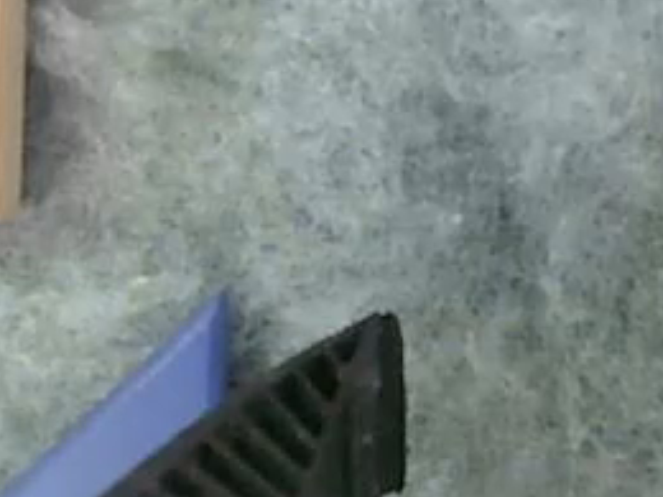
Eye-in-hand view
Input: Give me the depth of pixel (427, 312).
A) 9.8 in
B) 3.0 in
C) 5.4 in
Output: C
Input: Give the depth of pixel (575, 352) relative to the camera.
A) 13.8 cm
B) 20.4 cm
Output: A
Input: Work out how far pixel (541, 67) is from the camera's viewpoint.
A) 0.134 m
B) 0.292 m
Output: A
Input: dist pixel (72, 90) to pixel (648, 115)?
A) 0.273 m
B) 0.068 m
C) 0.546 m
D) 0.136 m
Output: B
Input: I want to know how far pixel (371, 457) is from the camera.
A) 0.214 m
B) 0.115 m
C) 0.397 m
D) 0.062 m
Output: B
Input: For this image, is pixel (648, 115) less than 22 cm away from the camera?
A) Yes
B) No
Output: A
